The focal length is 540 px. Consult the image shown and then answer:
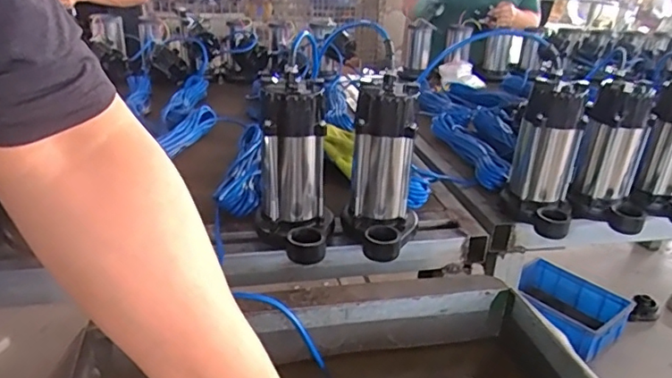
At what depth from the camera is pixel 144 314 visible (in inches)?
13.80

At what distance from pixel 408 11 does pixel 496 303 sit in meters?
1.746

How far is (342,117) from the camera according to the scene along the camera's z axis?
55.30 inches

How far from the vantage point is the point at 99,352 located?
645 millimetres

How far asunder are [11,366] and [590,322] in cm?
191.7

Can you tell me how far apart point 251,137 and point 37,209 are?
2.745 ft

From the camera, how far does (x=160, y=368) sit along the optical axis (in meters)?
0.366

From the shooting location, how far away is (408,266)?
87.3 cm

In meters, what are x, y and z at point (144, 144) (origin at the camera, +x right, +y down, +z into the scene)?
(-0.126, -0.029, 0.364)

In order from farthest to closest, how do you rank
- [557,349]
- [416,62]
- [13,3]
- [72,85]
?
1. [416,62]
2. [557,349]
3. [72,85]
4. [13,3]

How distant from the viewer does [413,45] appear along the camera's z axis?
2.104 meters

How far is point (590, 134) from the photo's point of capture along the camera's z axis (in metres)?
0.946

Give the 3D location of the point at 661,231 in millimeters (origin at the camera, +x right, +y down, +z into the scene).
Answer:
(628, 83, 1008)

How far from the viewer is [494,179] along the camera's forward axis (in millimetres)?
1060

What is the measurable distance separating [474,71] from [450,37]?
0.165m

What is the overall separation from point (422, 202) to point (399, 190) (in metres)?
0.135

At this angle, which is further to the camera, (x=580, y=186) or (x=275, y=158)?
(x=580, y=186)

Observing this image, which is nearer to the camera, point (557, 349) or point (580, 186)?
point (557, 349)

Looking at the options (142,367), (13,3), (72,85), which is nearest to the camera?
(13,3)

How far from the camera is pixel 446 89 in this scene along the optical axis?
1.765m

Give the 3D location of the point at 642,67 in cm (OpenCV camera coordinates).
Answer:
(123.7, -48.7, 215.1)

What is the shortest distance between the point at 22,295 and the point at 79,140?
0.522m
